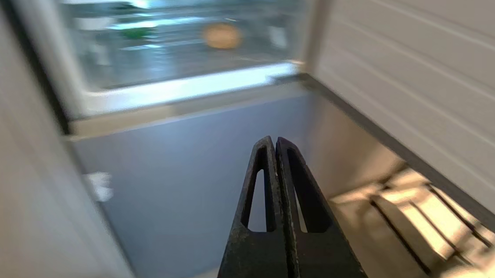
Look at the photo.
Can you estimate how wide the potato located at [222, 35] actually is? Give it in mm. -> 54 millimetres
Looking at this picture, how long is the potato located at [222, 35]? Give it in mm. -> 87 millimetres
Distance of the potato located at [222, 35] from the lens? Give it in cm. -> 62.6 centimetres
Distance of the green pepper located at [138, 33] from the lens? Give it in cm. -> 54.8 centimetres
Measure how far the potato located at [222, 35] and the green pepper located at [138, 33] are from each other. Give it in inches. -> 6.9 inches
